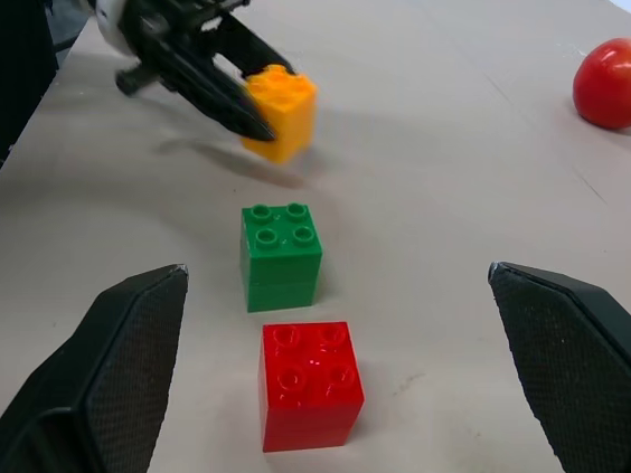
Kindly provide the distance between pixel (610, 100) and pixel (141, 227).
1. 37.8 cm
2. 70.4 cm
1
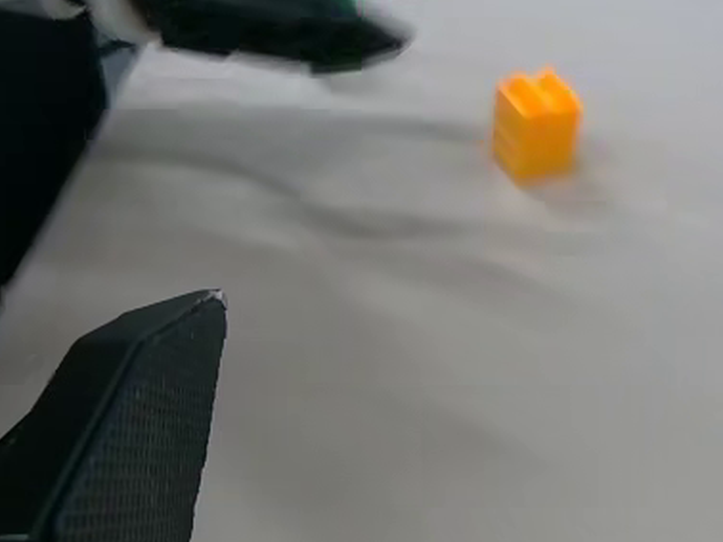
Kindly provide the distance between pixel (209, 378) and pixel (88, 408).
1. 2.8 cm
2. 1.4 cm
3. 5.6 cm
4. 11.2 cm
1
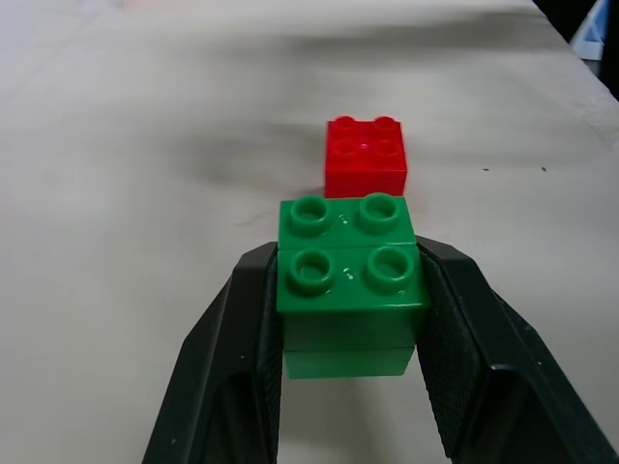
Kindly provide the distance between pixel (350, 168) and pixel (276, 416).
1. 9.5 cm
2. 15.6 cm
1
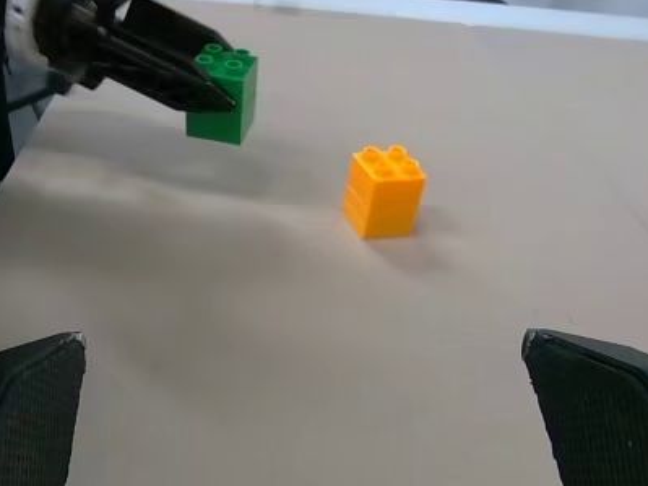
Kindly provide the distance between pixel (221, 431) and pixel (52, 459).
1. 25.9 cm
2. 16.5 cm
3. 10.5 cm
2
